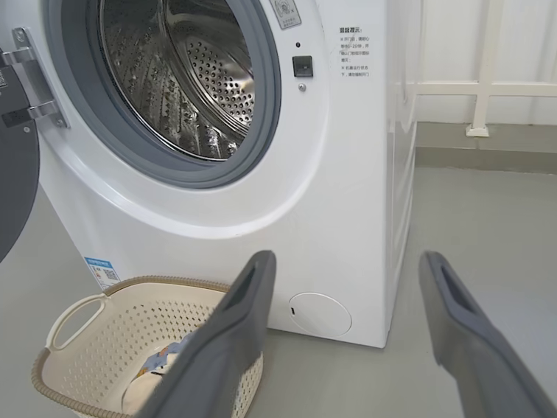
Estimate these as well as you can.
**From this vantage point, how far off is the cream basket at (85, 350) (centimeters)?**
From the viewpoint of this photo, the cream basket at (85, 350) is 57.9 centimeters away.

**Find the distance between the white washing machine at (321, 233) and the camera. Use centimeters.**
The distance between the lens and the white washing machine at (321, 233) is 46.5 centimeters.

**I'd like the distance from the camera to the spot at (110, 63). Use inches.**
The camera sees the spot at (110, 63) at a depth of 20.5 inches.

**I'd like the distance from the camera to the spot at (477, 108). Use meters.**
In camera coordinates, the spot at (477, 108) has a depth of 0.977 meters.

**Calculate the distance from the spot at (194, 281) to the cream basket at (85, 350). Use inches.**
The straight-line distance between the spot at (194, 281) and the cream basket at (85, 350) is 7.1 inches.

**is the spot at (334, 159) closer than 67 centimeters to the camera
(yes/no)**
yes

